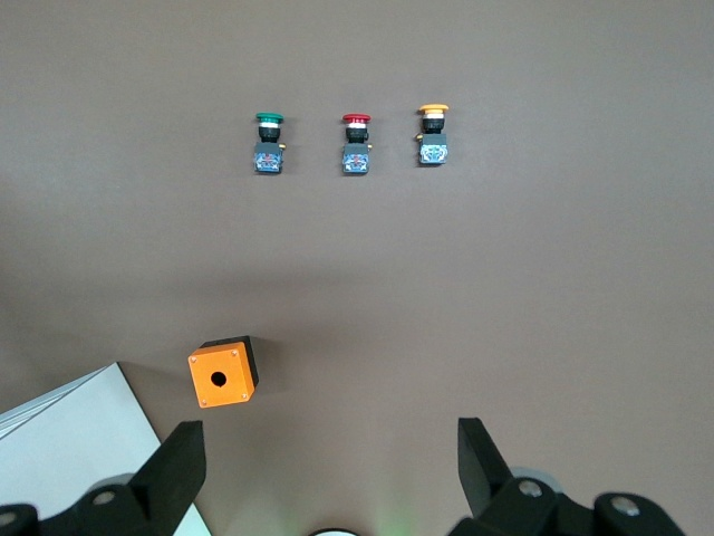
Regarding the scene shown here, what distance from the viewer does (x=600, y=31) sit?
1.905 ft

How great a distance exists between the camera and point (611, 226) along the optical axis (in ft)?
2.047

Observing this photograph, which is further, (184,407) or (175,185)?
(184,407)

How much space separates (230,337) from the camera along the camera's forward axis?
65.6cm

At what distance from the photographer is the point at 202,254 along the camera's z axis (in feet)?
2.085

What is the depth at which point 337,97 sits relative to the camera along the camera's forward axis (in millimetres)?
599

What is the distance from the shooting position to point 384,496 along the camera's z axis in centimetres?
69.8

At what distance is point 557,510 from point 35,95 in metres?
0.769

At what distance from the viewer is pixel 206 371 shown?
0.599 m

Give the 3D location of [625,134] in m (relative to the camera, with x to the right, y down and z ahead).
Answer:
(0.375, -0.190, 0.603)

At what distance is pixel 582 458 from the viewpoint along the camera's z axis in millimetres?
684

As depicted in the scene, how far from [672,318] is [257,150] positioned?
65.8 cm

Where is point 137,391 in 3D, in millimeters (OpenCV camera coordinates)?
(-346, 190, 670)

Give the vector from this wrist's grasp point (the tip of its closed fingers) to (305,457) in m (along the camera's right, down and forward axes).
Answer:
(-0.076, 0.240, 0.524)

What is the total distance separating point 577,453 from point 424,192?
0.482 m

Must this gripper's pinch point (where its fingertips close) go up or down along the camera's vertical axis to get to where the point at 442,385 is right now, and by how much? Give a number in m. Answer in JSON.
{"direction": "down", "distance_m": 0.119}

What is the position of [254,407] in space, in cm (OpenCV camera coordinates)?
(-16.4, 21.5, 67.4)

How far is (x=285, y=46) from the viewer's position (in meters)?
0.588

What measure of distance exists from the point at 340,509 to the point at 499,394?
320 millimetres

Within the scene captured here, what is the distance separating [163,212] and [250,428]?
356mm

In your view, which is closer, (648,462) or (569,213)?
(569,213)

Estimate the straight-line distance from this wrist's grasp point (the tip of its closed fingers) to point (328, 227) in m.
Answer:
0.481

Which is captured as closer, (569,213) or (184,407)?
(569,213)

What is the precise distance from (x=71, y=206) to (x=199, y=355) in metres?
0.292

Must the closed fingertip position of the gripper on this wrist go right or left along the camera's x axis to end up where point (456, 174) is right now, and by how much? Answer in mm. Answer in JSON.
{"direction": "right", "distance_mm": 149}
